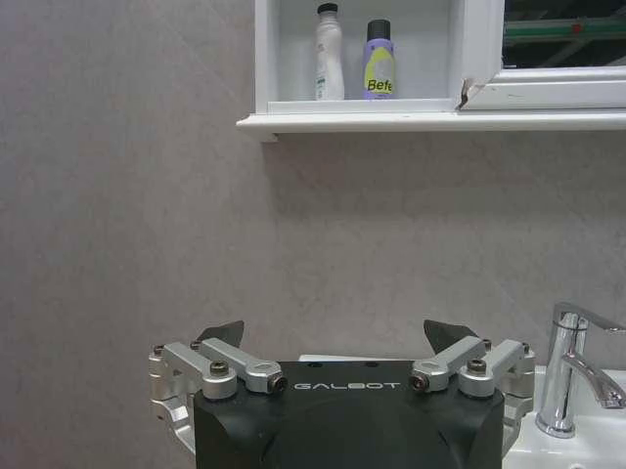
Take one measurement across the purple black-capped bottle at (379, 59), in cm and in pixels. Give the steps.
Physical size ≈ 4.4 cm
Edge pixels: (364, 59), (394, 59)
Size in pixels = 394 - 364 = 30 px
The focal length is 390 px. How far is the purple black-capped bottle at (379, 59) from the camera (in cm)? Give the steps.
Distance from the camera = focal length × physical size / size in pixels = 390 × 4.4 / 30 = 57.2 cm
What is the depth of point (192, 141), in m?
0.667
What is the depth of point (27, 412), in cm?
77.2
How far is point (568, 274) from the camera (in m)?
0.608
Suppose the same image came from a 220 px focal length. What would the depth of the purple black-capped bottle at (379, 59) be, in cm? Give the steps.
Distance from the camera = focal length × physical size / size in pixels = 220 × 4.4 / 30 = 32.3 cm
